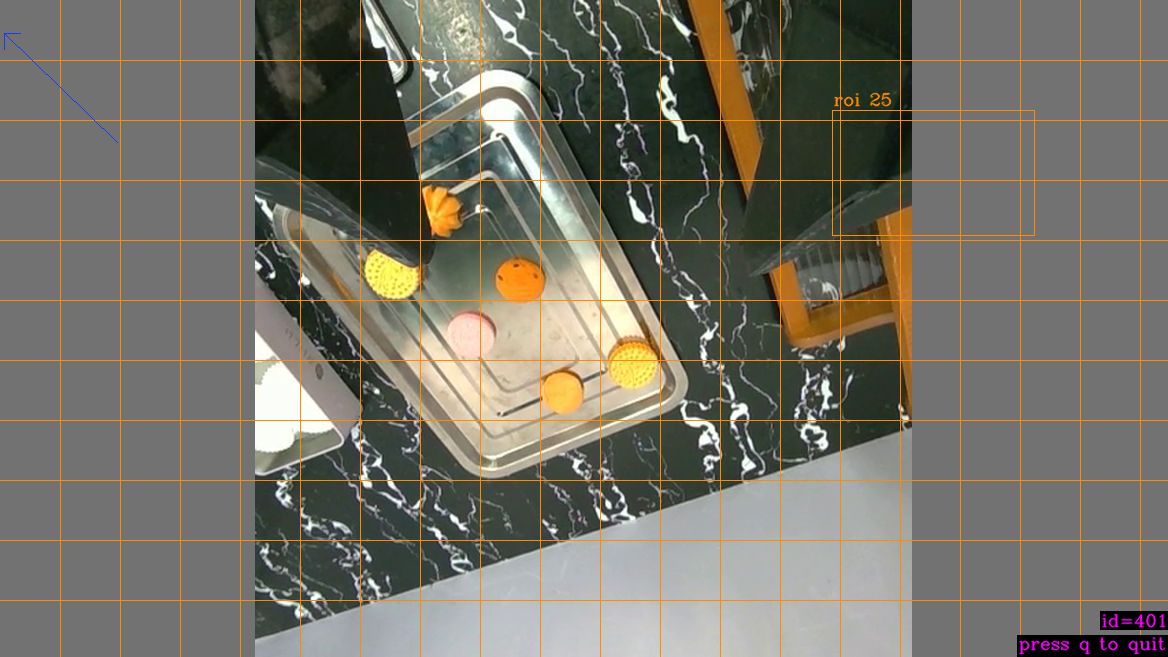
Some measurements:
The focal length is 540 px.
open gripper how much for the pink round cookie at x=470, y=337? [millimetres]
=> 46
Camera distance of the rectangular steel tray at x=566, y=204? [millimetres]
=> 449
